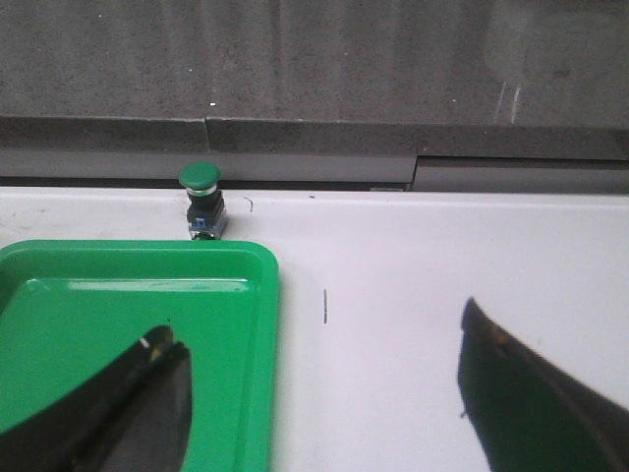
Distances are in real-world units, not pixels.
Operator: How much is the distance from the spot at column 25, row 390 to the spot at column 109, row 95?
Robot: My estimate is 12.2in.
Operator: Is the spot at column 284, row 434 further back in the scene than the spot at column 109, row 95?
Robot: Nope.
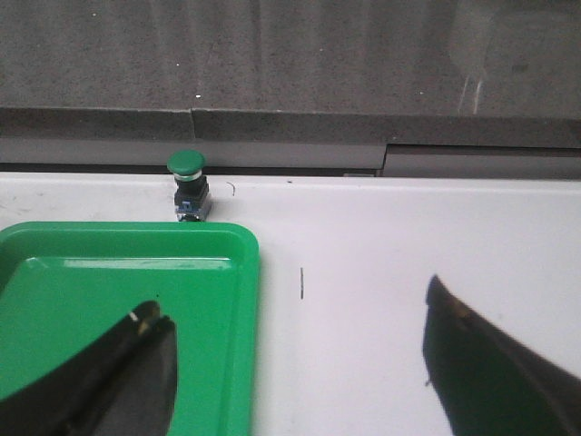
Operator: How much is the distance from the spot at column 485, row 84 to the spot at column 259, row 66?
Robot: My estimate is 11.2in.
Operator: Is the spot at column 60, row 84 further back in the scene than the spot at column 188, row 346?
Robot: Yep.
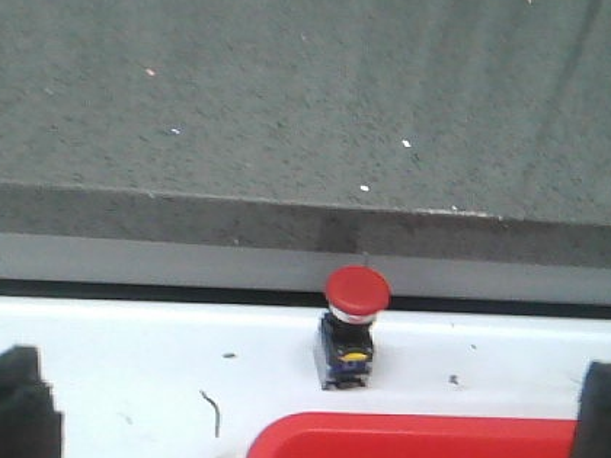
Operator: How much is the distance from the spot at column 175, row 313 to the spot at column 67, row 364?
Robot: My estimate is 3.0in.
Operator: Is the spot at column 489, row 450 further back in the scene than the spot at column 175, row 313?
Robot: Nope.
